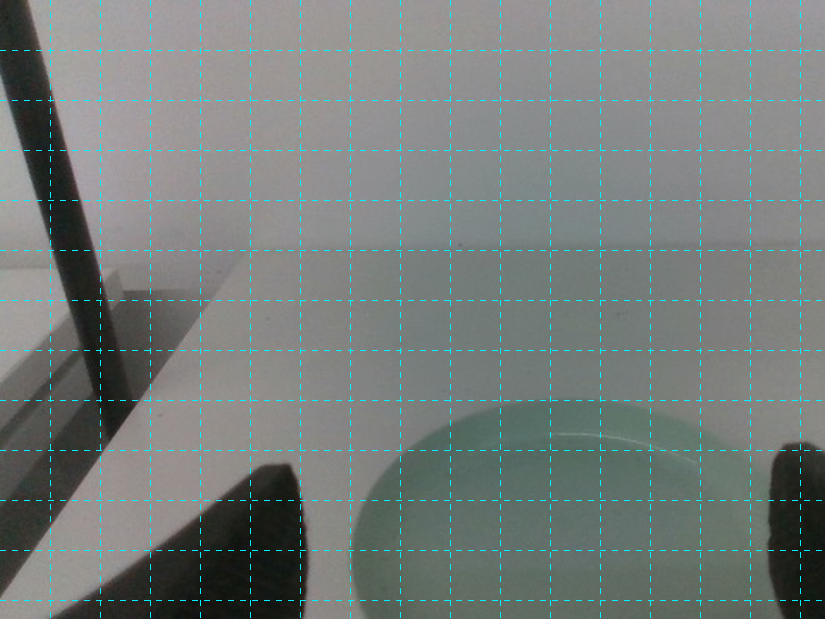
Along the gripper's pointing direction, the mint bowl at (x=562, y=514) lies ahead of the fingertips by 19.9 centimetres.
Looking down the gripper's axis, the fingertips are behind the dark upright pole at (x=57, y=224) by 28.3 centimetres.
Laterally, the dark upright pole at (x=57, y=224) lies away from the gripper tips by 23.5 centimetres to the left.
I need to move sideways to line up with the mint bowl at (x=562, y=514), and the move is 1.5 centimetres to the right.
